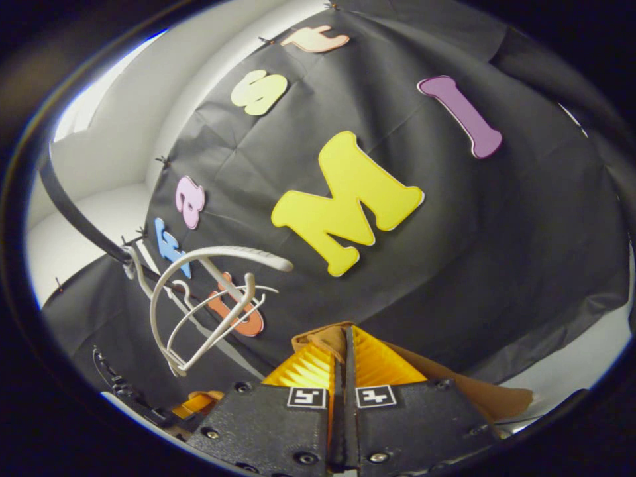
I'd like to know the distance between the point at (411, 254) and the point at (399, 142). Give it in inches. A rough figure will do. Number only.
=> 13
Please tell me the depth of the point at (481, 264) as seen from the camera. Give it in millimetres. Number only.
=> 440
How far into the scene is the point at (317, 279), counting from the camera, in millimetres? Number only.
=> 633
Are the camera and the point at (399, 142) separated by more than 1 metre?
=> no
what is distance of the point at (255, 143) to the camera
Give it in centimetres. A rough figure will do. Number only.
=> 63
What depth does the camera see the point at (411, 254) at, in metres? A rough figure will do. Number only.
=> 0.51
